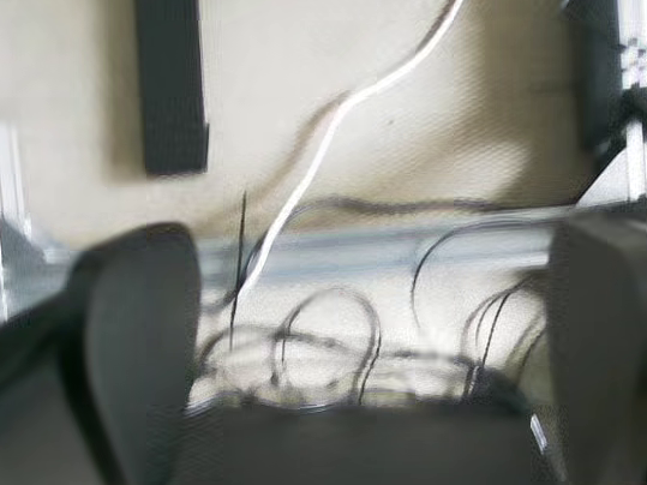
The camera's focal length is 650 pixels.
What's the spatial distance between the surface at (x=341, y=112) and the surface at (x=531, y=156)?
24.6 centimetres

Roughly how far is the surface at (x=517, y=221) from the surface at (x=9, y=93) in the actual scene?
68.6 centimetres

Depth reading at the surface at (x=531, y=156)?
80.5 centimetres

